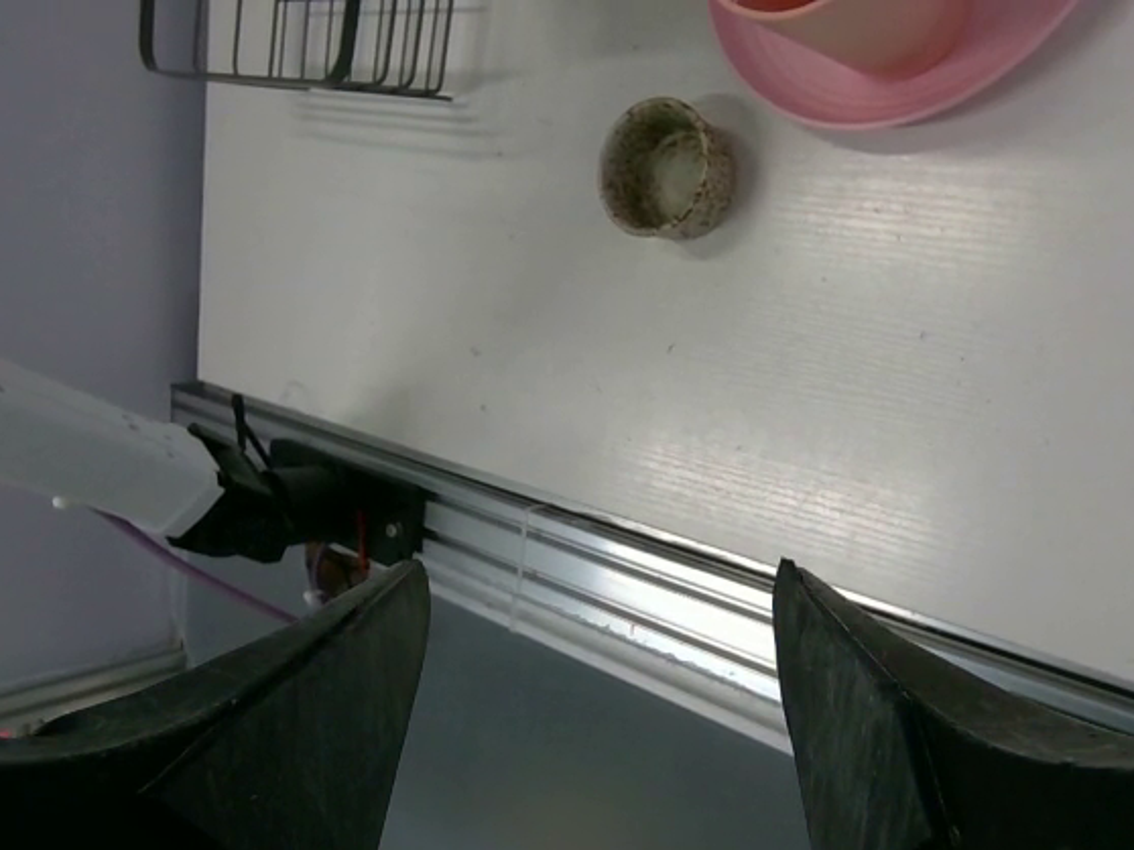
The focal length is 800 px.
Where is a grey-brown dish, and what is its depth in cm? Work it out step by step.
Position in the image: (665, 161)
Edge pixels: (600, 168), (734, 168)
Span in the image = 734 - 600 = 134 px
True span: about 7.5 cm
Distance = focal length * true span / span in the image = 800 * 7.5 / 134 = 44.8 cm
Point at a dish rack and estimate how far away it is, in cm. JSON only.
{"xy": [295, 41], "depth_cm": 65.4}
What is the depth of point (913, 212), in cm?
38.9
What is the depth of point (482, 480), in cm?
58.0
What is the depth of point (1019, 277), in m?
0.365
